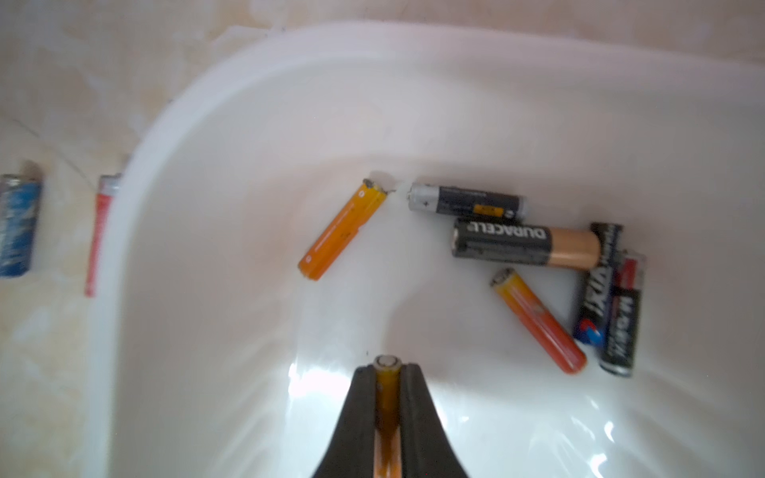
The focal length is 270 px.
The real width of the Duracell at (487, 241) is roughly 0.013 m.
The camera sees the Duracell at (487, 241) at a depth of 0.095 m.
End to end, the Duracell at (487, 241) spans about 0.051 m.
